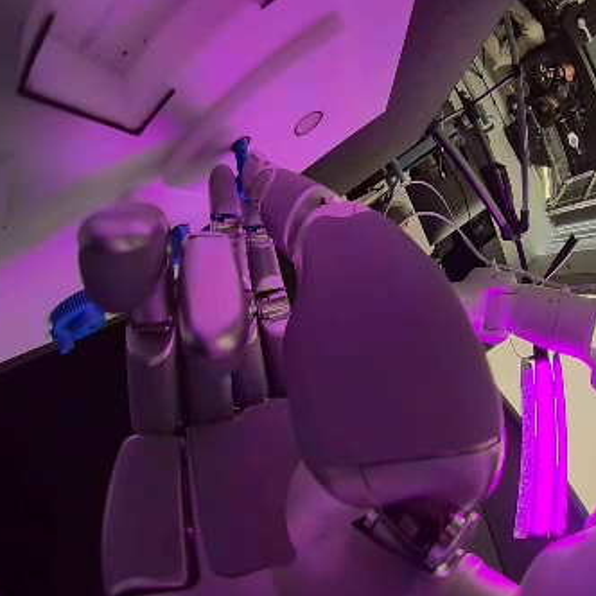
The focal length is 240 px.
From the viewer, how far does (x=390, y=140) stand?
36.2cm

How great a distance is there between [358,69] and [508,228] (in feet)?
2.252

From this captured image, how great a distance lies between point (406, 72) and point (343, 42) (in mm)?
113

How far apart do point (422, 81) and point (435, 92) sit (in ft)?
0.279

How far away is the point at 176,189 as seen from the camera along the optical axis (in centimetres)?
13.3

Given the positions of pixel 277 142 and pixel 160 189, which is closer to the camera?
pixel 160 189

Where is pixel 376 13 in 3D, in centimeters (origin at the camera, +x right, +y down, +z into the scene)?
(4.0, -11.5, 8.3)

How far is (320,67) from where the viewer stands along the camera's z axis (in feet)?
0.341

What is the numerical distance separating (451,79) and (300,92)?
27.8 centimetres

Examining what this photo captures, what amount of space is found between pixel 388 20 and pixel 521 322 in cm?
47.8

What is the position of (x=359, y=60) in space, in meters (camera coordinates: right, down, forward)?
(0.038, -0.117, 0.116)

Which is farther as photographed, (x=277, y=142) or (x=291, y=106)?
(x=277, y=142)

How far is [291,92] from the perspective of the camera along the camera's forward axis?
11.0 cm

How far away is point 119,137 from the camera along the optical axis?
0.243ft

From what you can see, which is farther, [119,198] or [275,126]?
[275,126]

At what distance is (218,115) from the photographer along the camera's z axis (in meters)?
0.097

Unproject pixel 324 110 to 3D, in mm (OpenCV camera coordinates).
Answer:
(18, -106, 149)

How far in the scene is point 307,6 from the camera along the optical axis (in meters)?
0.066

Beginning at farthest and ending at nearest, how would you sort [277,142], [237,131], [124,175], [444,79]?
[444,79] → [277,142] → [237,131] → [124,175]

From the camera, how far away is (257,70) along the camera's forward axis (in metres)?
0.084

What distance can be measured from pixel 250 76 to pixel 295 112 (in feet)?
0.166

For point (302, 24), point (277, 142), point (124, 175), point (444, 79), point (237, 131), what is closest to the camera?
point (302, 24)

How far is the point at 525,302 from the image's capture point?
33.4 cm
